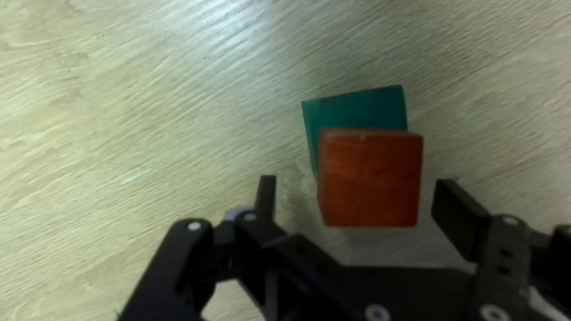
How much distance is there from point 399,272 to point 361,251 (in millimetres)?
142

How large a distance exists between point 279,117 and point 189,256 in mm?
135

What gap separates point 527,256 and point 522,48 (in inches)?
6.83

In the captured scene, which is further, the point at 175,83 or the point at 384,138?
the point at 175,83

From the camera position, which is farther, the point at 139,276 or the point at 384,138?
the point at 139,276

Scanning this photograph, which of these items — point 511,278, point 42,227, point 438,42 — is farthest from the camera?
point 42,227

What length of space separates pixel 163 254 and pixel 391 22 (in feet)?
0.62

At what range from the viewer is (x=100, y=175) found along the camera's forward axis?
22.2 cm

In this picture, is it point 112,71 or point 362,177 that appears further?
point 112,71

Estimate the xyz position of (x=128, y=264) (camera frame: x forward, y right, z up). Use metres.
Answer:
(0.233, -0.113, -0.073)

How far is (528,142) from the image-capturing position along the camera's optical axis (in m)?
0.22

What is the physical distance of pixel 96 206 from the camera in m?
0.23

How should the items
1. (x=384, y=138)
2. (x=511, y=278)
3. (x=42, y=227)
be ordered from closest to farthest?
(x=511, y=278), (x=384, y=138), (x=42, y=227)

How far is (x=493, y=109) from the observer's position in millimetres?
215

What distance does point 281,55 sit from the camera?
0.21 m

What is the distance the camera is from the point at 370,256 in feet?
0.76

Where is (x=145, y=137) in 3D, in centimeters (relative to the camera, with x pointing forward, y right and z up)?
(21.8, -9.4, 1.6)

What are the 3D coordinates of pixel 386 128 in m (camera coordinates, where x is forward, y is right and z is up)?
(0.163, 0.049, 0.017)

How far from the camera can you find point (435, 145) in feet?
0.72

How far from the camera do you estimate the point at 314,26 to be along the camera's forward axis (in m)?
0.21

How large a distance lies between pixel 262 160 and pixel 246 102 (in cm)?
4.0

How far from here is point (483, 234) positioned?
0.389 ft
